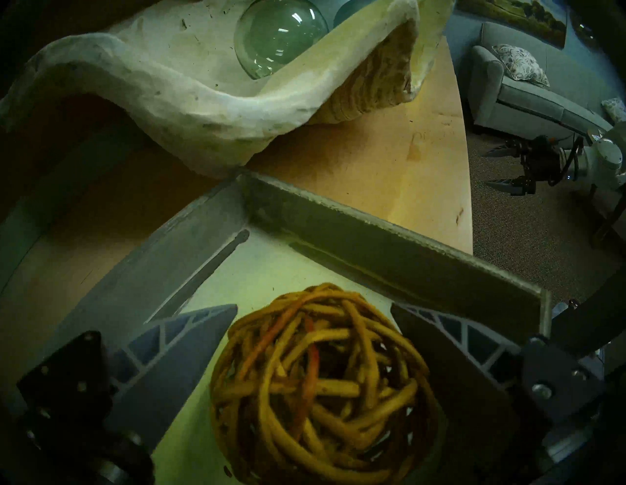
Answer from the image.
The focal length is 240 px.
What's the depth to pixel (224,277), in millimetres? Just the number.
167

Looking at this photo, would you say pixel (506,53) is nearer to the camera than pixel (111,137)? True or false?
false

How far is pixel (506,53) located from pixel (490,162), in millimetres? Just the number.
1010

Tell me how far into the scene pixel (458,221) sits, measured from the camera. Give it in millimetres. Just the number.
192

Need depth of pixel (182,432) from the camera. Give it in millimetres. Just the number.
108

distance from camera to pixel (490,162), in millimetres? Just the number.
1547

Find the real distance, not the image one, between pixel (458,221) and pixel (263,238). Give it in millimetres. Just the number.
163

